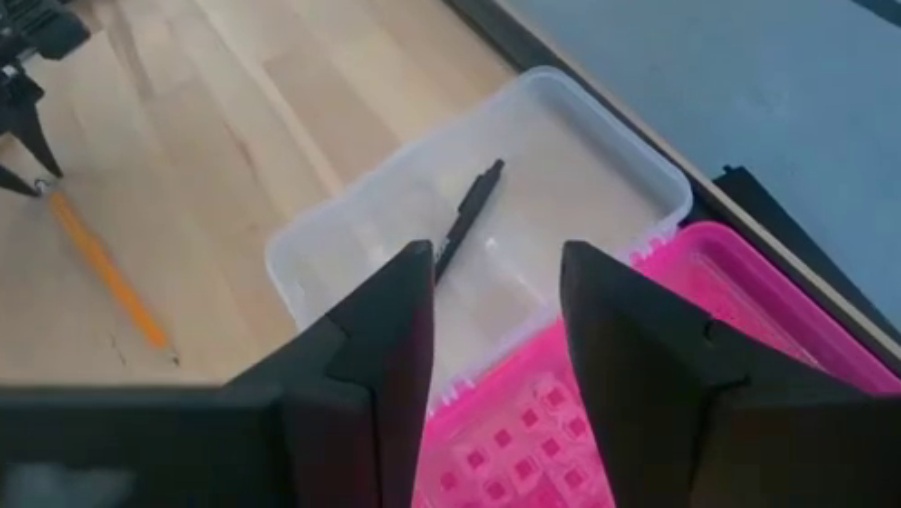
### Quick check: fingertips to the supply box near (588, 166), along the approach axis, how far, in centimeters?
about 26.0 cm

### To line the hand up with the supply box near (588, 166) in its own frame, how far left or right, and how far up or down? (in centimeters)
8.4 cm right / 6.7 cm down

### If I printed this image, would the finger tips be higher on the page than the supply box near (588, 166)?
no

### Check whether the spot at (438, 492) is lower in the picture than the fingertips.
yes

